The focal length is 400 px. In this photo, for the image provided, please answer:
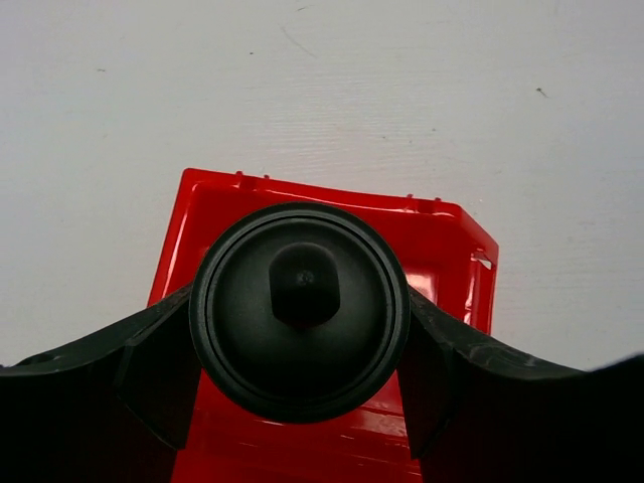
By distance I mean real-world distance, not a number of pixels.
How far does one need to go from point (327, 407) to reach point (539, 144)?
0.900 ft

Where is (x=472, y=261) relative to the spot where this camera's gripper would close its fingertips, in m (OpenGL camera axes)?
(0.094, 0.008, -0.071)

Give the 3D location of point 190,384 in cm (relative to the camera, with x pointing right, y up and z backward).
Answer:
(-3.1, -3.5, -9.8)

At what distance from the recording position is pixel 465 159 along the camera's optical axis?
11.10 inches

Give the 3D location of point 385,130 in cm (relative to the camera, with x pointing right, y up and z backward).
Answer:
(5.2, 8.4, -28.8)

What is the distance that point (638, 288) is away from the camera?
0.848ft

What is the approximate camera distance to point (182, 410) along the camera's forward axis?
9.2 centimetres

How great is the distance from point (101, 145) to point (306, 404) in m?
0.27

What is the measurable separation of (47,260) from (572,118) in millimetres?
389

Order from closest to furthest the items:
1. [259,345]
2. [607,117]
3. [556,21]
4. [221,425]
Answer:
[259,345], [221,425], [607,117], [556,21]

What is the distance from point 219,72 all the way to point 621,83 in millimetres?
304

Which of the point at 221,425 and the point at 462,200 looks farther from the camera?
the point at 462,200

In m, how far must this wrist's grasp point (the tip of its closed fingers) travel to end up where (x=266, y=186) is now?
0.07

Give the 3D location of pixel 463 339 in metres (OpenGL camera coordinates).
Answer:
(0.034, -0.021, -0.089)

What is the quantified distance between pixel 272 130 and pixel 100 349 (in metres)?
0.24

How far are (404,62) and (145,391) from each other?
300mm

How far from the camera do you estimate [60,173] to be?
28.4 centimetres

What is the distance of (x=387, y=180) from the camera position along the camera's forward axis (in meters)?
0.28

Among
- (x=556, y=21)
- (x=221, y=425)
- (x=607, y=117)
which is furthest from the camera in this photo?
(x=556, y=21)

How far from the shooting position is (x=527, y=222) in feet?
0.89

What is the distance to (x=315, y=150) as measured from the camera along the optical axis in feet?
0.93

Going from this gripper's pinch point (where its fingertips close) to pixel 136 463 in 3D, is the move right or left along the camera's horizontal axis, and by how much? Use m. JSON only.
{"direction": "left", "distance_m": 0.030}

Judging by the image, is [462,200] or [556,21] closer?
[462,200]

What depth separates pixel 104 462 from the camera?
6.7 centimetres

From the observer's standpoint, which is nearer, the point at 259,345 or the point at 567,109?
the point at 259,345

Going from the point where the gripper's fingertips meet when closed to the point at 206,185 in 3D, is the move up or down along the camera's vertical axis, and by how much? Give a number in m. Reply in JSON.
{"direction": "up", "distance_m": 0.046}

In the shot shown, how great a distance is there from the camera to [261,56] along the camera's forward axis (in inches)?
11.96
